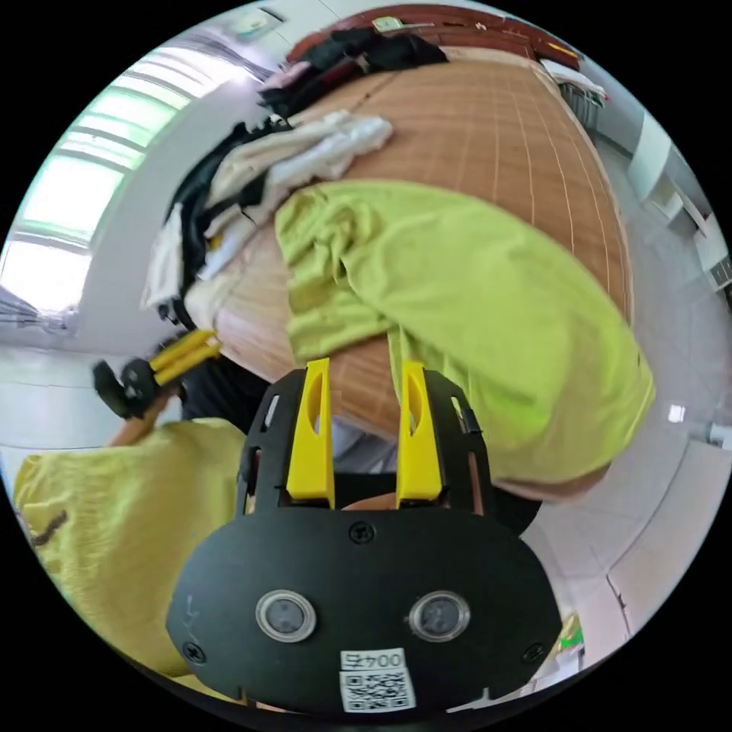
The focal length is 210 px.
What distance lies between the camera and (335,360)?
29.1cm

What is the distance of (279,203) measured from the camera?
1.452 ft

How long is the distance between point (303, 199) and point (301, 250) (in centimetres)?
18.8

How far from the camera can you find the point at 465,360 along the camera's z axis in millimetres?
225

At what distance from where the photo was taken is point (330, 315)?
0.319 m

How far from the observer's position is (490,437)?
19.9 cm

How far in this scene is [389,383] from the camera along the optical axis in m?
0.260

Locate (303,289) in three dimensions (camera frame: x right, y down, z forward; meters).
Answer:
(-0.110, -0.143, 0.343)

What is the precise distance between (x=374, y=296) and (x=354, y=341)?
0.231 feet

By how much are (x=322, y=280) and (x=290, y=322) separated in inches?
3.55

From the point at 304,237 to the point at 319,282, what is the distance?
13.9 centimetres

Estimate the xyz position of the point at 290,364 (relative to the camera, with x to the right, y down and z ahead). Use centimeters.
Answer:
(-12.0, -1.2, 32.0)

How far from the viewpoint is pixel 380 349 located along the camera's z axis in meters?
0.274

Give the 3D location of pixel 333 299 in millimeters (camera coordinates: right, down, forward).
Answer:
(-53, -118, 331)

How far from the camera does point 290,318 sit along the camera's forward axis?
1.135ft

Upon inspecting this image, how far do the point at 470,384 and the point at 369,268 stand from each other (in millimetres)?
223

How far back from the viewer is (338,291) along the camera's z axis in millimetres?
332
